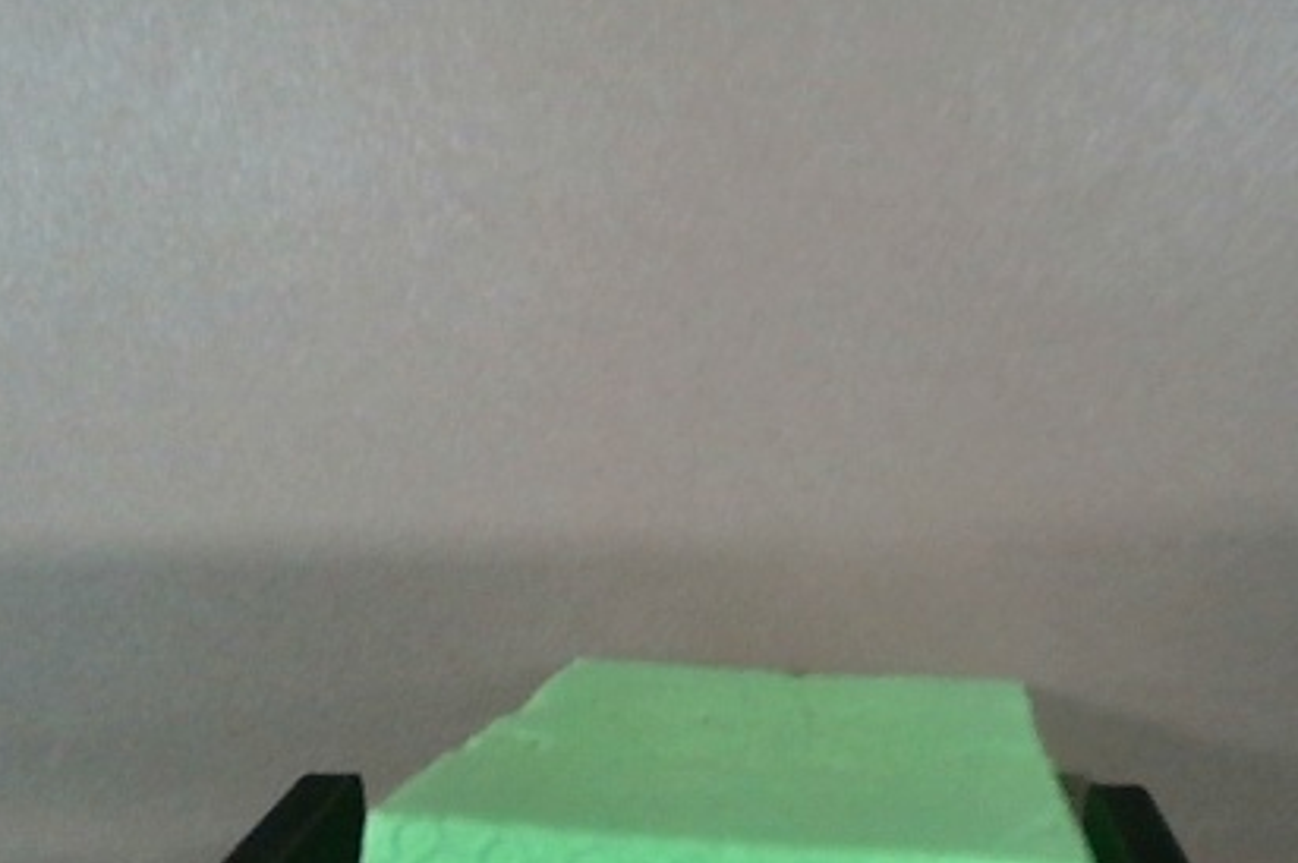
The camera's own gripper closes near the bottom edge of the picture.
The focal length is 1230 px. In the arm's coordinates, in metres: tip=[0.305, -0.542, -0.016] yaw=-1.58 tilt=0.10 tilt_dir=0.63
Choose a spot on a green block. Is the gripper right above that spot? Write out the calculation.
Green block: at (732, 833)
Spot straight below the gripper: (727, 846)
Error right in the picture ≈ 0.009 m
Error up in the picture ≈ 0.025 m
Picture right, in the arm's axes = (cos(yaw), sin(yaw)) = (cos(-1.58), sin(-1.58)) = (-0.009, -1.000)
Picture up, in the arm's axes = (-sin(yaw), cos(yaw)) = (1.000, -0.009)
Move = error right × picture right + error up × picture up = 0.009 × (-0.009, -1.000) + 0.025 × (1.000, -0.009) = (0.025, -0.009) m
Target = tip + move = (0.305, -0.542) + (0.025, -0.009) = (0.330, -0.551) m
Distance to move = √(0.025² + (-0.009)²) = 0.027 m
Lined up (within 0.02 m)? 0.027 ≥ 0.02, so no
